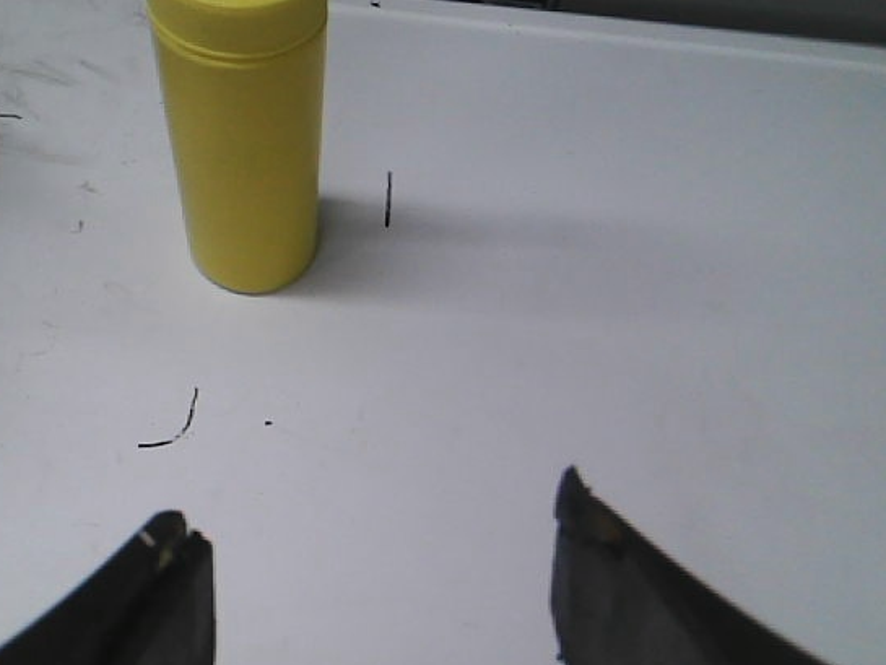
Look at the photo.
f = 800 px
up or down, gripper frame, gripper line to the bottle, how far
7.3 centimetres up
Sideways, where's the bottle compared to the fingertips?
4.4 centimetres left
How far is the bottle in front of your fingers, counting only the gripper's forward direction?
18.1 centimetres
